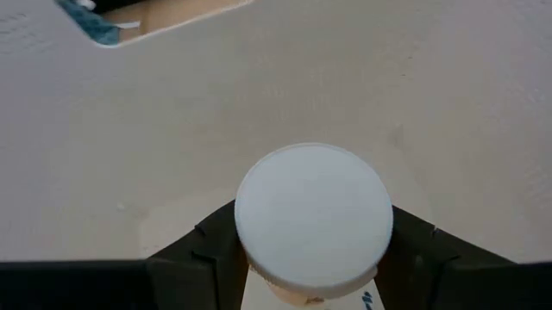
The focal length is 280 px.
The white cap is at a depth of 3 in.
